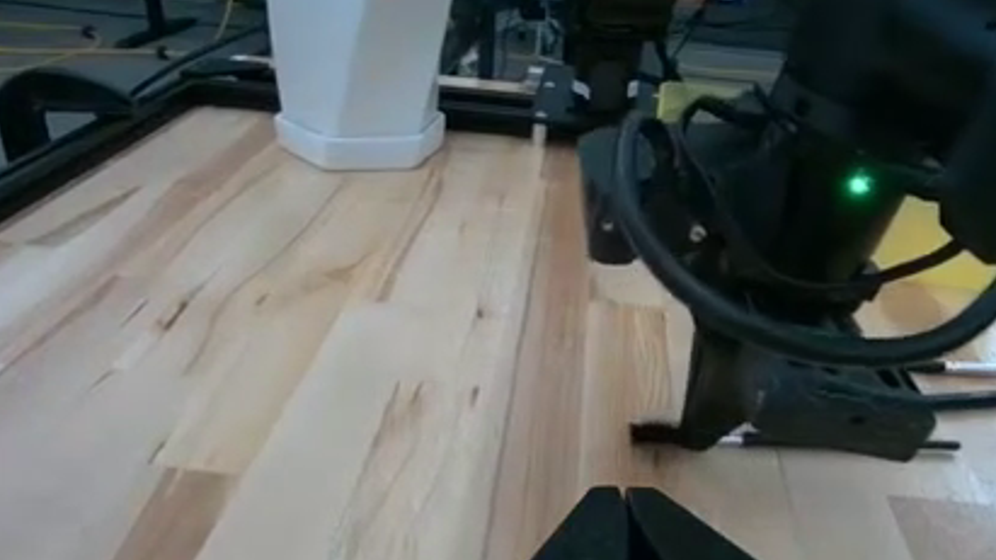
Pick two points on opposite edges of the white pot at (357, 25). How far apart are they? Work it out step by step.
Real size ≈ 11.7 cm
Edge pixels: (274, 56), (437, 64)
Size in pixels = √((437 − 274)² + (64 − 56)²) = 163 px
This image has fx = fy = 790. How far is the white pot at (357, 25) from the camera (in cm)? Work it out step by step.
Distance from the camera = focal length × real size / size in pixels = 790 × 11.7 / 163 = 56.7 cm
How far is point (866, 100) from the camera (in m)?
0.221
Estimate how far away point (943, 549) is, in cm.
31.0
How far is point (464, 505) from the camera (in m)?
0.308
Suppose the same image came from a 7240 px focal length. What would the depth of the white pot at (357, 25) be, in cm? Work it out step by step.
Distance from the camera = focal length × real size / size in pixels = 7240 × 11.7 / 163 = 519.7 cm
